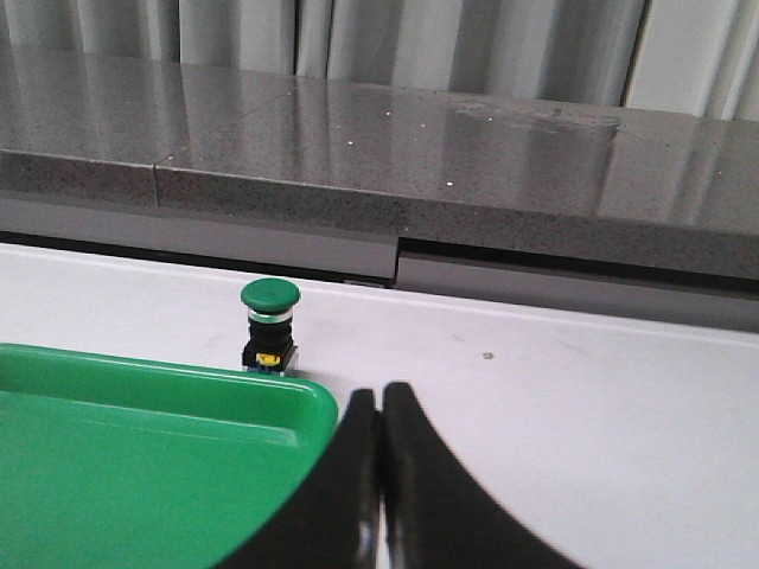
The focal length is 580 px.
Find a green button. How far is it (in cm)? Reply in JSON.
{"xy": [265, 295], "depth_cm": 37.8}
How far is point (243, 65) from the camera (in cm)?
101.1
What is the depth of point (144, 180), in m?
0.528
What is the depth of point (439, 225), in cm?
51.5
